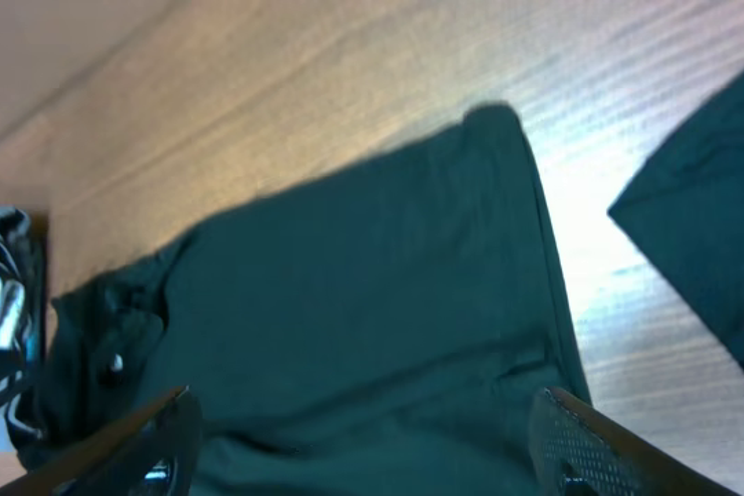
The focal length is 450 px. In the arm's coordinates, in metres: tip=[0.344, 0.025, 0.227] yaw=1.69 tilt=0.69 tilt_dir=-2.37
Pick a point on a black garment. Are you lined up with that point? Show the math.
Black garment: at (350, 310)
Going straight down, the gripper lands at: (520, 331)
Error right in the image ~ -0.132 m
Error up in the image ~ 0.011 m
Image right, in the arm's axes = (cos(yaw), sin(yaw)) = (cos(1.69), sin(1.69)) = (-0.119, 0.993)
Image up, in the arm's axes = (-sin(yaw), cos(yaw)) = (-0.993, -0.119)
Move = error right * image right + error up * image up = -0.132 * (-0.119, 0.993) + 0.011 * (-0.993, -0.119) = (0.005, -0.132) m
Goal = tip + move = (0.344, 0.025) + (0.005, -0.132) = (0.349, -0.107) m
Length of the move = sqrt(0.005**2 + (-0.132)**2) = 0.132 m
Lined up (within 0.02 m)? 0.132 >= 0.02, so no
